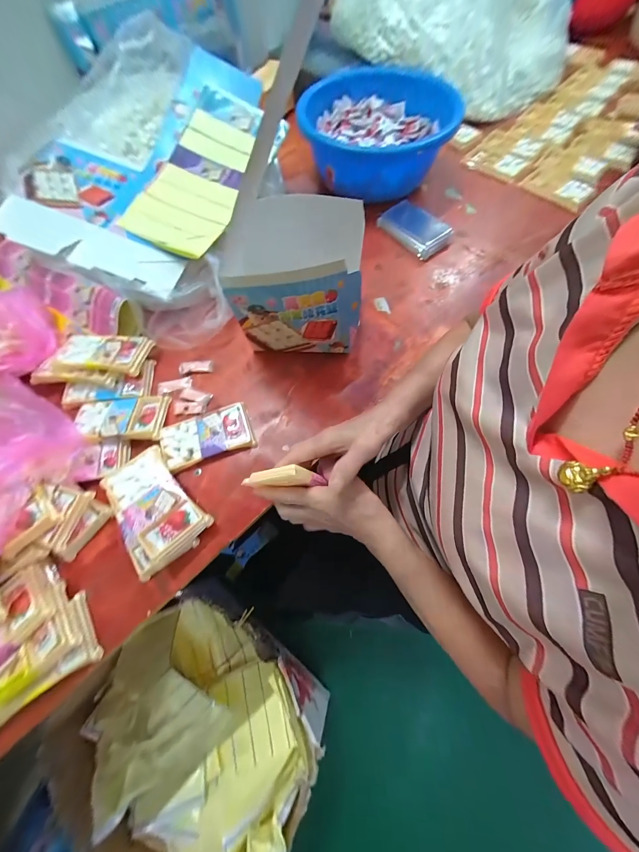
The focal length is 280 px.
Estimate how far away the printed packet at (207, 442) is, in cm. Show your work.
Endpoints: (161, 454), (250, 424)
True size ~ 14.0 cm
Apparent size = sqrt((250 - 161)**2 + (454 - 424)**2) = 94 px
Distance from the camera = focal length * true size / apparent size = 280 * 14.0 / 94 = 41.7 cm
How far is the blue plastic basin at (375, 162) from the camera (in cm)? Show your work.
Endpoints: (295, 113), (464, 113)
True size ~ 36.0 cm
Apparent size = 464 - 295 = 169 px
Distance from the camera = focal length * true size / apparent size = 280 * 36.0 / 169 = 59.6 cm
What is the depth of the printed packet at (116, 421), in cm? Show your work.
Endpoints: (74, 421), (166, 417)
True size ~ 13.9 cm
Apparent size = sqrt((166 - 74)**2 + (421 - 417)**2) = 92 px
Distance from the camera = focal length * true size / apparent size = 280 * 13.9 / 92 = 42.3 cm
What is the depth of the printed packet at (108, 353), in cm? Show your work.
Endpoints: (56, 352), (147, 357)
True size ~ 14.8 cm
Apparent size = sqrt((147 - 56)**2 + (357 - 352)**2) = 91 px
Distance from the camera = focal length * true size / apparent size = 280 * 14.8 / 91 = 45.5 cm
